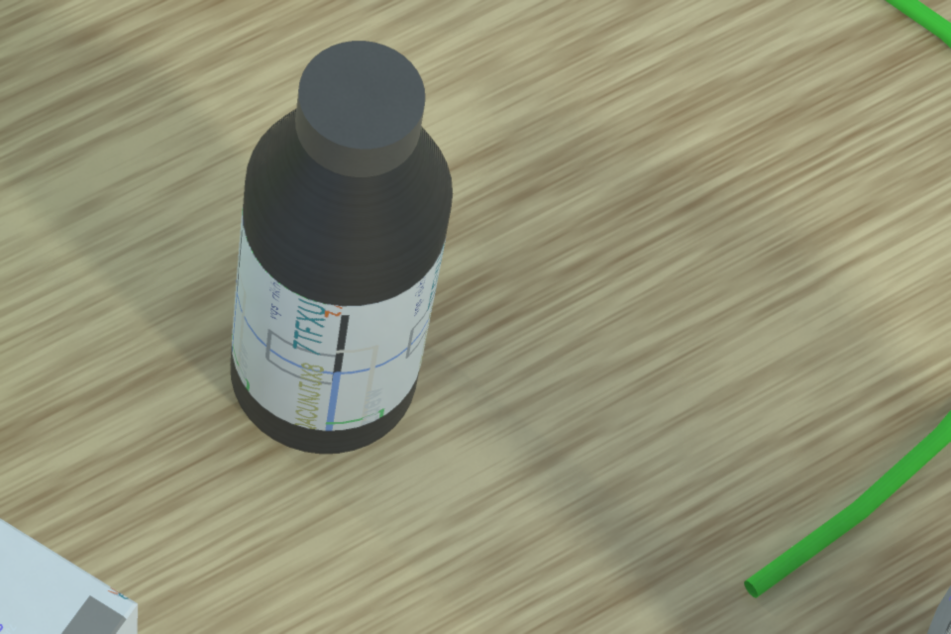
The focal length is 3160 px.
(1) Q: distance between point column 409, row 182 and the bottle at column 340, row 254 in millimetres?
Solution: That's roughly 24 mm.
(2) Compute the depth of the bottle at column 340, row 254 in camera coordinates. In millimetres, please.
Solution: The bottle at column 340, row 254 sits about 765 mm away.
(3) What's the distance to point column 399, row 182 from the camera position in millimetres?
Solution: Looks like 757 mm.
